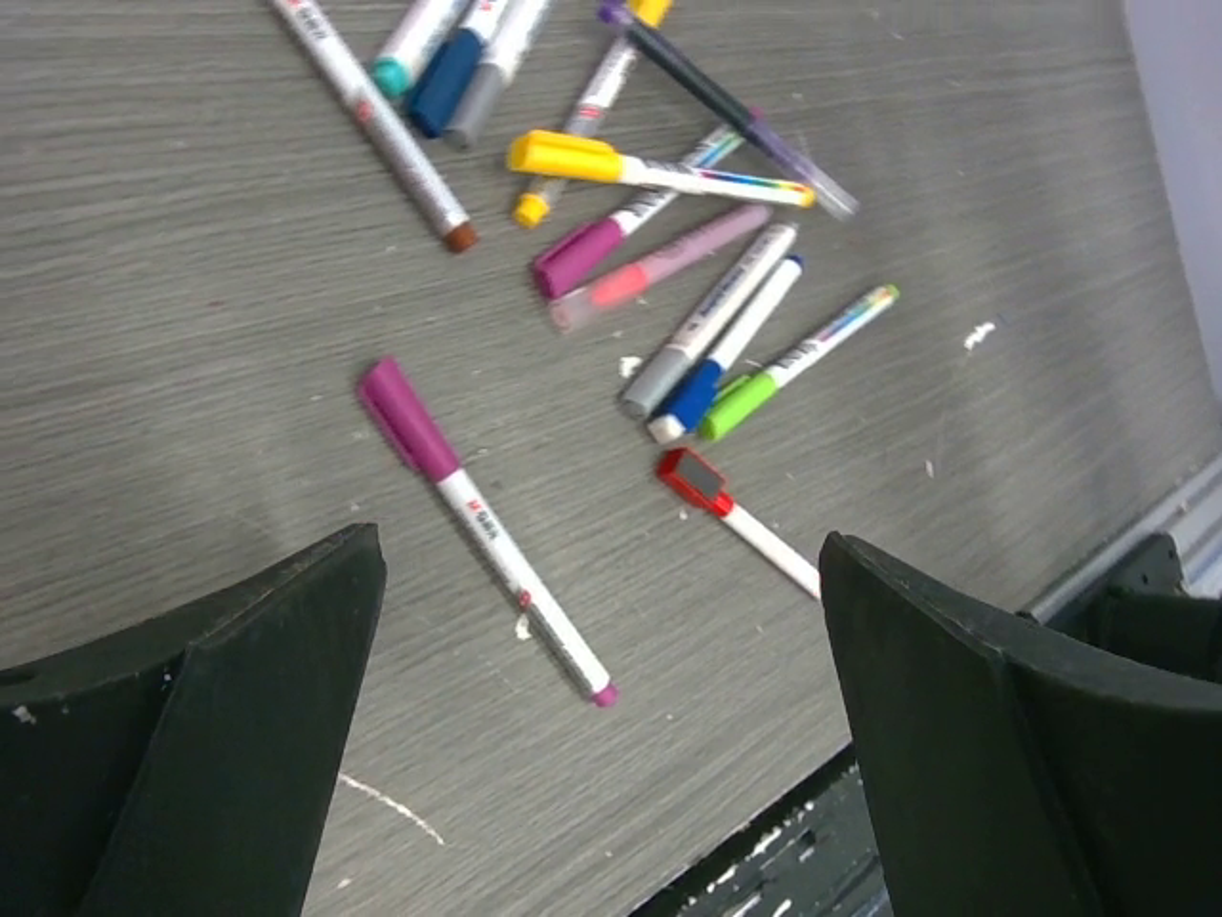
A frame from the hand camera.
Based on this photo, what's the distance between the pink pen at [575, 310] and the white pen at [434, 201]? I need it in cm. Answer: Straight-line distance, the pink pen at [575, 310] to the white pen at [434, 201]: 6.1 centimeters.
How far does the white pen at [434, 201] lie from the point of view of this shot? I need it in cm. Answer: The white pen at [434, 201] lies at roughly 24.7 centimeters from the camera.
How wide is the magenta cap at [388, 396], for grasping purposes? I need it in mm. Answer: To fit around the magenta cap at [388, 396], the fingers should spread 15 millimeters.
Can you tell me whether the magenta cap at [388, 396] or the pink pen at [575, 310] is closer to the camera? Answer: Of the magenta cap at [388, 396] and the pink pen at [575, 310], the one in front from the camera's view is the magenta cap.
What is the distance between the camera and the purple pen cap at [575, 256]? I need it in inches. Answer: The distance between the lens and the purple pen cap at [575, 256] is 10.7 inches.
